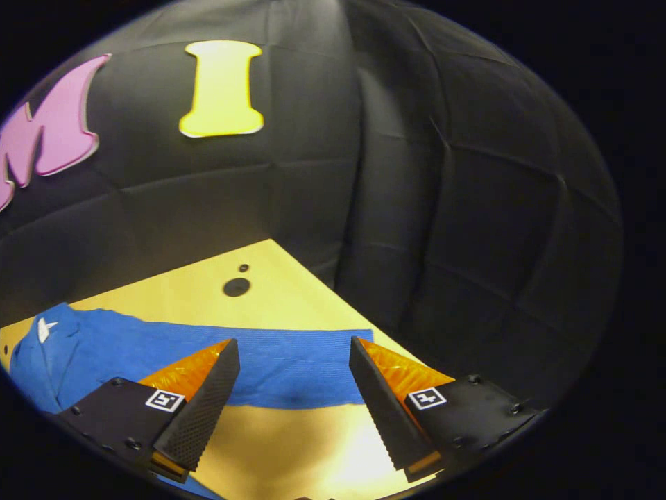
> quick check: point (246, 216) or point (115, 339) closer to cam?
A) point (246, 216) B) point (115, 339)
B
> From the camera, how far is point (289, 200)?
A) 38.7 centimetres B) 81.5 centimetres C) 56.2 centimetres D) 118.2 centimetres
C
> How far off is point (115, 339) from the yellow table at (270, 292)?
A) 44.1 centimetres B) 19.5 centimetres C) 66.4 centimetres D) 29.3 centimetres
D
